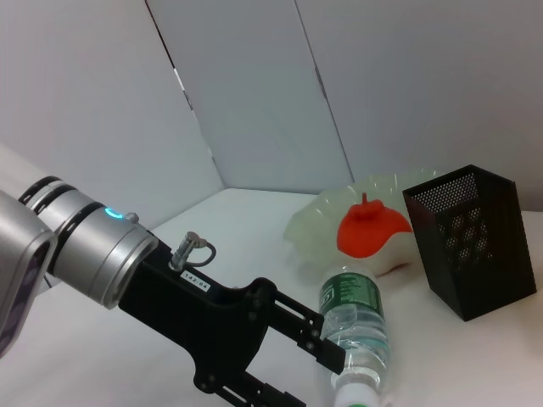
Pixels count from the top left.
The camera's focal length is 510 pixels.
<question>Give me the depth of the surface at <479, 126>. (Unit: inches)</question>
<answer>23.9 inches</answer>
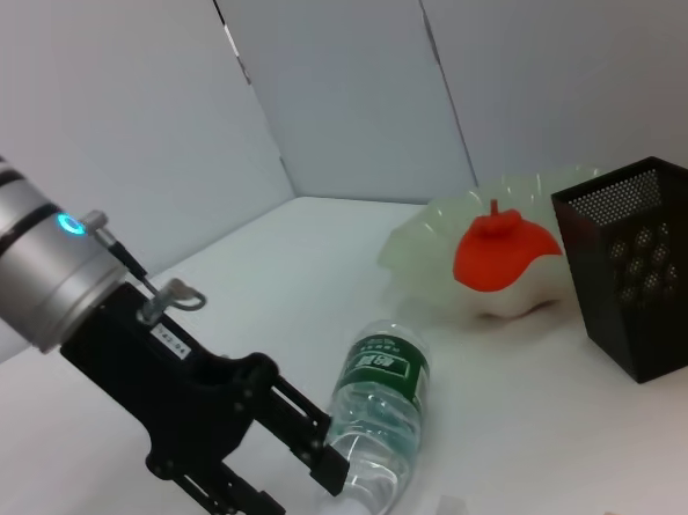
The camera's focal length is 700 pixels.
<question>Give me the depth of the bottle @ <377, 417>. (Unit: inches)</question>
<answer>16.3 inches</answer>
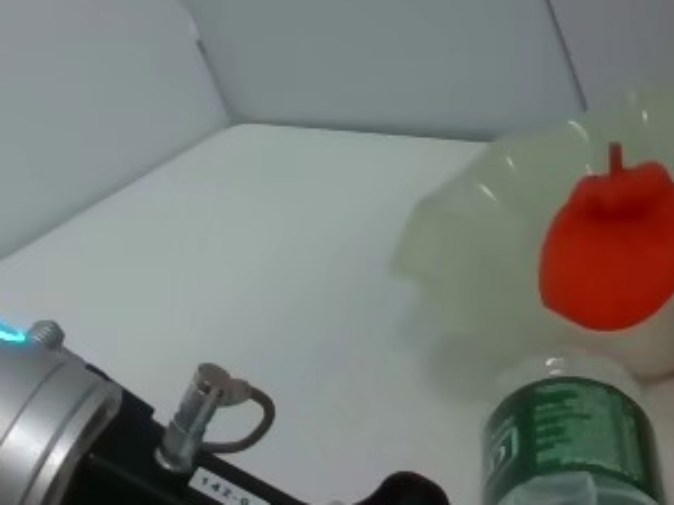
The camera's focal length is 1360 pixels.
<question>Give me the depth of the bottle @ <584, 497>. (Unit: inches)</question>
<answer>16.7 inches</answer>
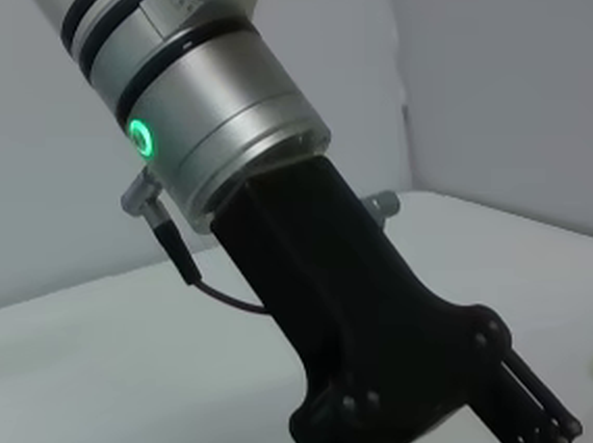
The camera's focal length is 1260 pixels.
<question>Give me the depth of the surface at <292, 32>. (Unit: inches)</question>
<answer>39.0 inches</answer>
